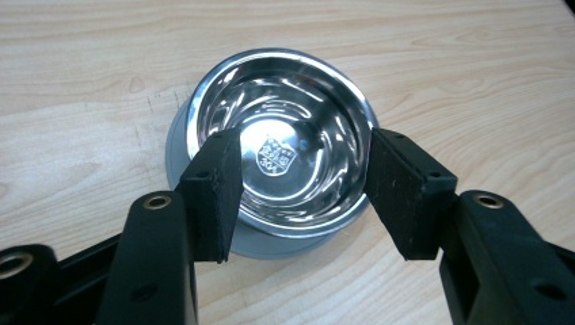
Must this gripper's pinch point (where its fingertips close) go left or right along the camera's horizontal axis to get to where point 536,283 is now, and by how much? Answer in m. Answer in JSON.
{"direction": "right", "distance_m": 0.039}

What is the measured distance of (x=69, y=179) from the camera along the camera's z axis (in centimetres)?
19.4

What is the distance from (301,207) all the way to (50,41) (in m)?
0.23

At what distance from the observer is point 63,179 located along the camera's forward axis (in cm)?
19.3

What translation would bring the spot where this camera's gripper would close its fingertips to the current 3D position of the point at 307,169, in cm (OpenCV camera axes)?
(1.1, 1.1, 13.5)

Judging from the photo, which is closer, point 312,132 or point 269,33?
point 312,132

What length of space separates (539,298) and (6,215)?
249 millimetres

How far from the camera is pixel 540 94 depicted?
0.39 m

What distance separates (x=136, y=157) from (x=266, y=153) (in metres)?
0.10

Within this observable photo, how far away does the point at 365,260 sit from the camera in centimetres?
23.5

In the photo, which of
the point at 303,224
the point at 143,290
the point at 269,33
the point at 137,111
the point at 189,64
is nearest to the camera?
the point at 143,290

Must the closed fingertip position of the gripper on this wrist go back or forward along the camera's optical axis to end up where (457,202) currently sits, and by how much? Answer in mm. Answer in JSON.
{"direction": "back", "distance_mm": 32}

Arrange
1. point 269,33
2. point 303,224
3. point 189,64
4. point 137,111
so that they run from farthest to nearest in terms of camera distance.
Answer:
point 269,33, point 189,64, point 137,111, point 303,224

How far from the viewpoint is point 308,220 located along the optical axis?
18.9 centimetres

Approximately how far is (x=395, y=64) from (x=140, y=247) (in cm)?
32.7

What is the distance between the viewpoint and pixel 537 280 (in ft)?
0.17

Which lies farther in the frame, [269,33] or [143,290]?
[269,33]

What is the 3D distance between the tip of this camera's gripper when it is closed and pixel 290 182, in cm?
13.0

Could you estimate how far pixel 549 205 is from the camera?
0.32m

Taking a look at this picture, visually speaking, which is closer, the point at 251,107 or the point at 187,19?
the point at 251,107

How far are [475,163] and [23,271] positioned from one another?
0.35 meters

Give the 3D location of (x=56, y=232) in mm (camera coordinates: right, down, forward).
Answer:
(-144, 43, 182)

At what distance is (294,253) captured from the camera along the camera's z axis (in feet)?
0.72

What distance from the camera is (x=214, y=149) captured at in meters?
0.10

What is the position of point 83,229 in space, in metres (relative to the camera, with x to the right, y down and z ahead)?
(-0.131, 0.043, 0.187)

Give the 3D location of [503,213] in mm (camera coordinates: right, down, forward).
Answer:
(50, 12, 68)

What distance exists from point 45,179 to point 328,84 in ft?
0.67
